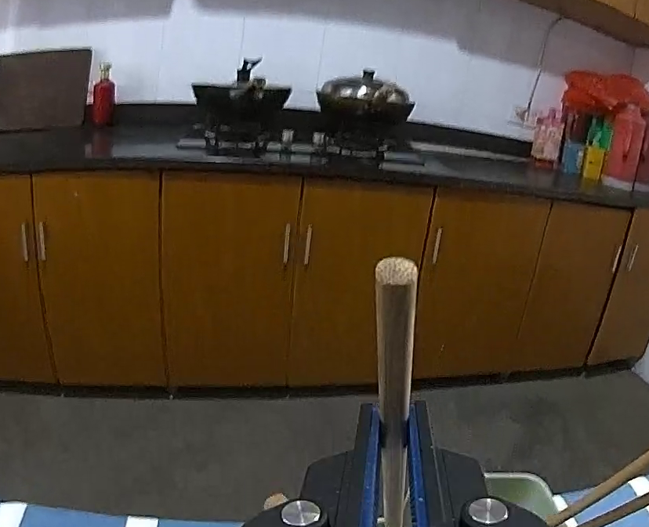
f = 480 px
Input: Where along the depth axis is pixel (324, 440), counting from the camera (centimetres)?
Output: 137.3 centimetres.
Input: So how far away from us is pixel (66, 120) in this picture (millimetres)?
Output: 1541 millimetres.
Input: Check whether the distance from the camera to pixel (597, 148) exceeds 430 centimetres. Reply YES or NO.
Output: NO.
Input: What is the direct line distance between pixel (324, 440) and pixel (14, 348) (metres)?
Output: 1.030 metres.
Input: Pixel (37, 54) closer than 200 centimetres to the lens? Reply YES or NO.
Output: YES.
